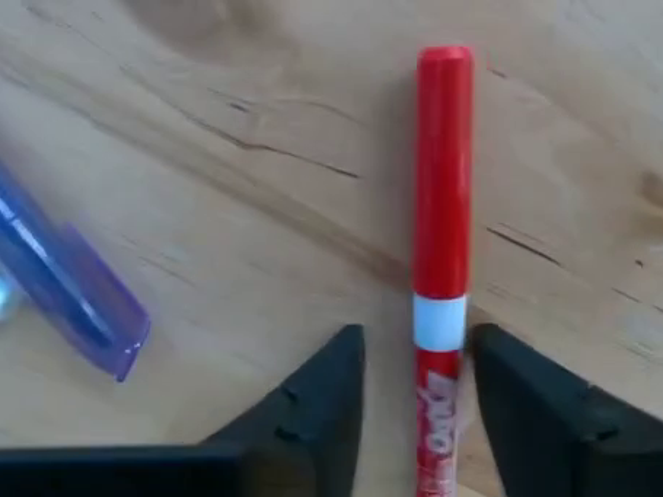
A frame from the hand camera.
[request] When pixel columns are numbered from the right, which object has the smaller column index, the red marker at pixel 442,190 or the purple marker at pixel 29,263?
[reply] the red marker
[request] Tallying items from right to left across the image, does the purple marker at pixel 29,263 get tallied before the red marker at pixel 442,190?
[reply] no
